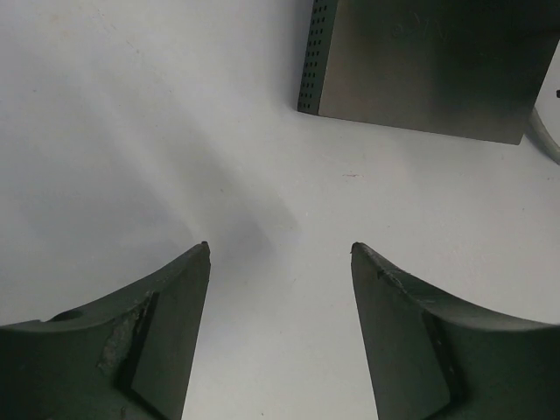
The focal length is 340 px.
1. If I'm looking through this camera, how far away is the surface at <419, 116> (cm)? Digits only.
19.2
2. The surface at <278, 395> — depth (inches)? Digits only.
7.6
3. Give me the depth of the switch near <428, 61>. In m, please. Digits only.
0.186
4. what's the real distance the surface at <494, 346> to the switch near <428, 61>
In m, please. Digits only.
0.176
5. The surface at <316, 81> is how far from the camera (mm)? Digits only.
172
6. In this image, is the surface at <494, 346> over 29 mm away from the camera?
Yes.
